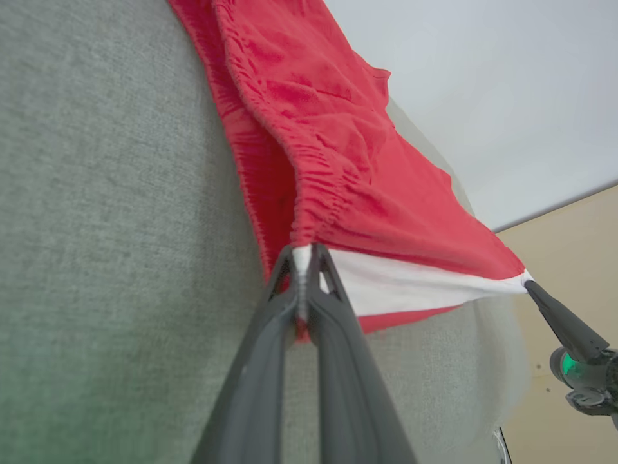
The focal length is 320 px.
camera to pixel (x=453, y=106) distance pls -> About 749 millimetres from the camera.
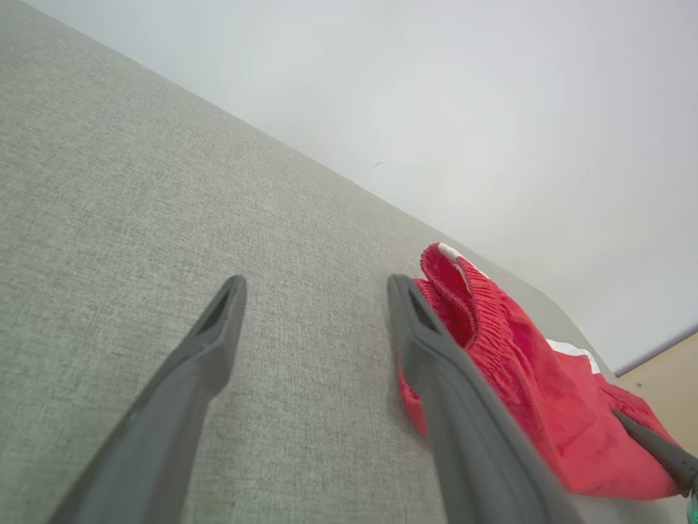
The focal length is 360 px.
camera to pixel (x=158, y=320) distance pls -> About 140 millimetres from the camera.
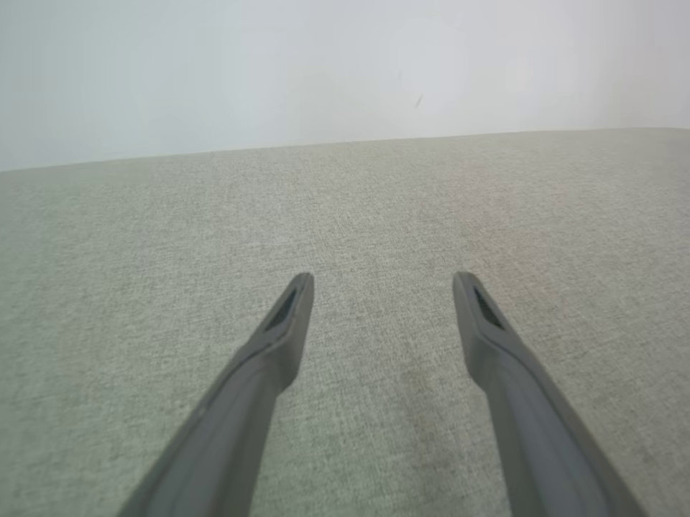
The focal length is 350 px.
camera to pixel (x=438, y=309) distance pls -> About 155 millimetres from the camera.
